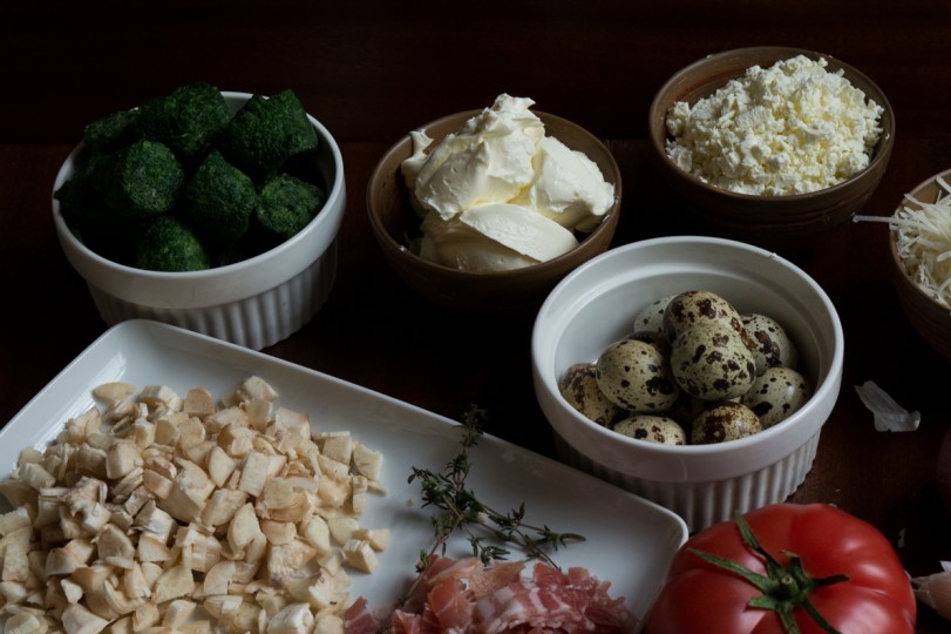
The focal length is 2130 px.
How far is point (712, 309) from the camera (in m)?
0.839
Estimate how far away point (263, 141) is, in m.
0.893
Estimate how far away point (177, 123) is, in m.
0.890
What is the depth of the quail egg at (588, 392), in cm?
84.6
